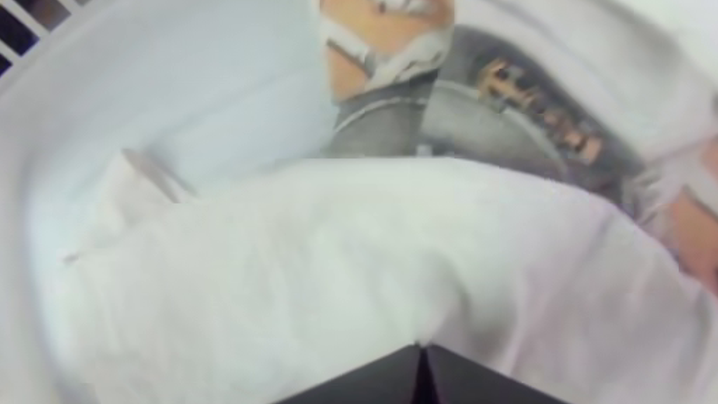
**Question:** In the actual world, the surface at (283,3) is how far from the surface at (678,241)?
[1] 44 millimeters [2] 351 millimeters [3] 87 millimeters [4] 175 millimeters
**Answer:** [4]

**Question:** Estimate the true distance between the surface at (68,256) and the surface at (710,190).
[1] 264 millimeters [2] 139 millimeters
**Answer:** [1]

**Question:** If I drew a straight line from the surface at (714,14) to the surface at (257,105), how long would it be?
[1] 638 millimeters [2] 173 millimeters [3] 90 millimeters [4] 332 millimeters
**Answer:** [2]

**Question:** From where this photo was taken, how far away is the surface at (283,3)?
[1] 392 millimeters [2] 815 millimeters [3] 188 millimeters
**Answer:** [3]

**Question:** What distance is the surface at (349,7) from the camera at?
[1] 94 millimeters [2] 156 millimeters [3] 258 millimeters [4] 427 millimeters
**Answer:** [2]

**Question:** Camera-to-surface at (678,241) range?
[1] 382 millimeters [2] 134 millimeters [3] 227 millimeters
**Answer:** [2]

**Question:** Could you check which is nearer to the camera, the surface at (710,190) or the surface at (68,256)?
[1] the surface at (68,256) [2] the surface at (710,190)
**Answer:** [2]

